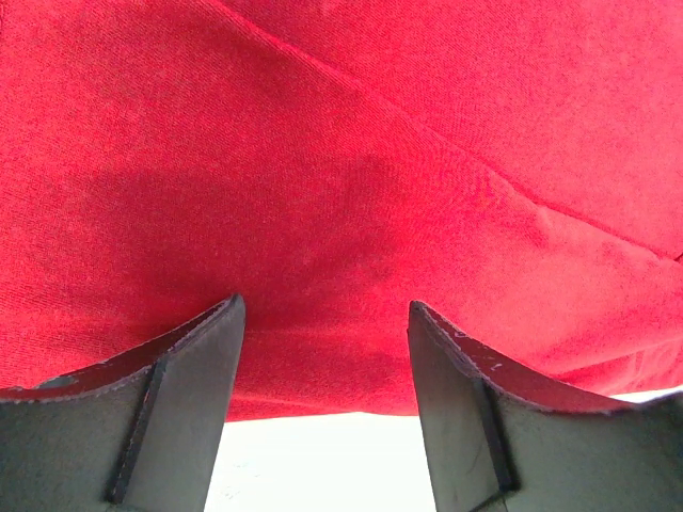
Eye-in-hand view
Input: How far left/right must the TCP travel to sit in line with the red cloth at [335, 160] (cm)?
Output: Close to 0.4 centimetres right.
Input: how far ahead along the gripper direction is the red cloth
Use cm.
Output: Around 3.7 centimetres to go.
